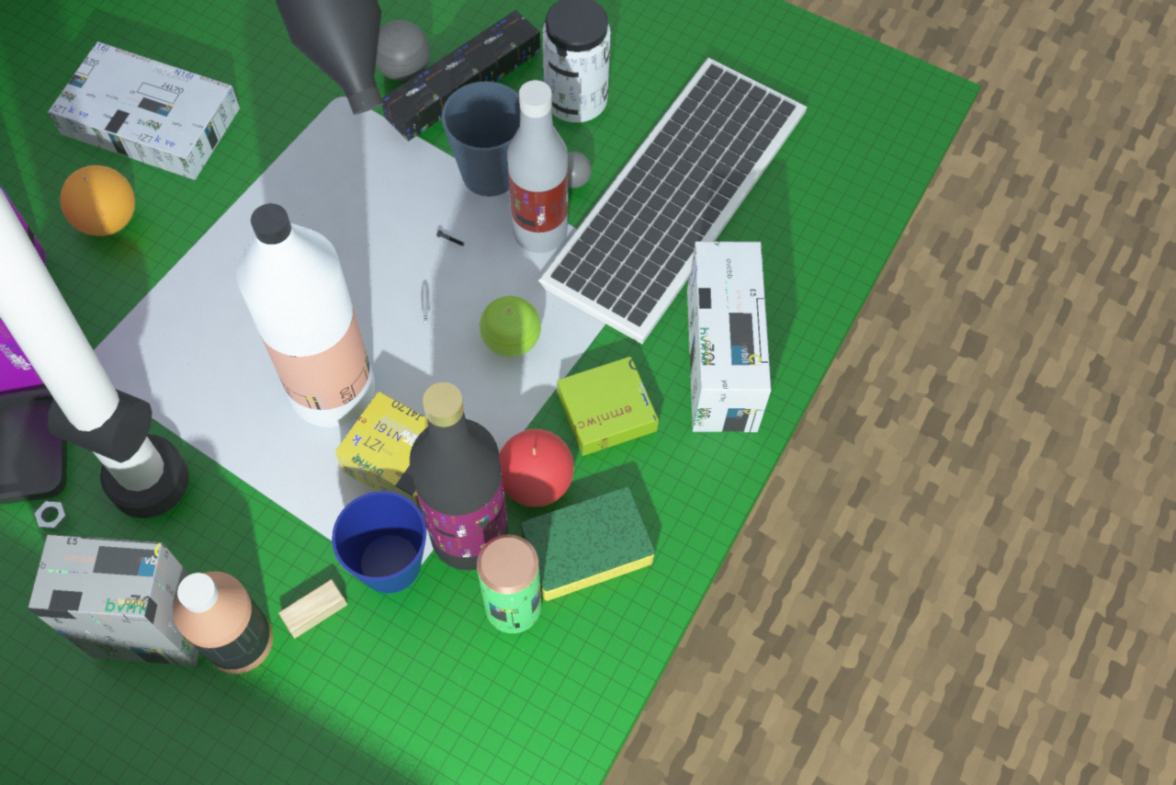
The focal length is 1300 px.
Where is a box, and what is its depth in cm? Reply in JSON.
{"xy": [112, 598], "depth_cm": 106.0}
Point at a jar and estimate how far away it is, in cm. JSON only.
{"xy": [576, 59], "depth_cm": 137.4}
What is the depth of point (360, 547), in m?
1.24
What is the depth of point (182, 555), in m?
1.25
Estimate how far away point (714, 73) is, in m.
1.49
